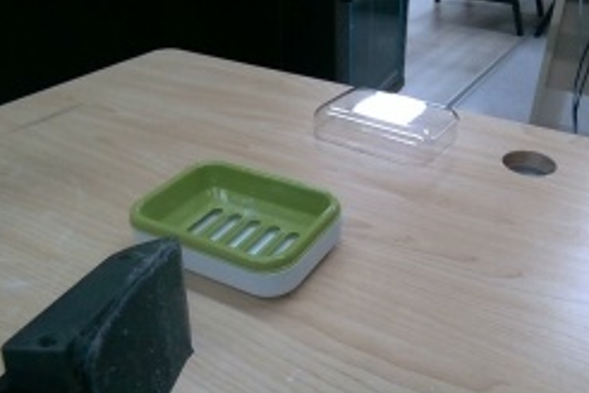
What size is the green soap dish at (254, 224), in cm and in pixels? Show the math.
Real size: about 13.1 cm
Opposite edges: (146, 195), (324, 254)
Size in pixels = sqrt((324 - 146)^2 + (254 - 195)^2) = 188 px
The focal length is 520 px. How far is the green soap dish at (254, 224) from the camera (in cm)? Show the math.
Depth = focal length * real size / size in pixels = 520 * 13.1 / 188 = 36.2 cm
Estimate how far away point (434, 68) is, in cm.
262.6
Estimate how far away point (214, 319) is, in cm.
31.9
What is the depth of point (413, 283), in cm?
34.7
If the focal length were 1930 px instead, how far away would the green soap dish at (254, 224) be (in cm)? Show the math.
Depth = focal length * real size / size in pixels = 1930 * 13.1 / 188 = 134.5 cm
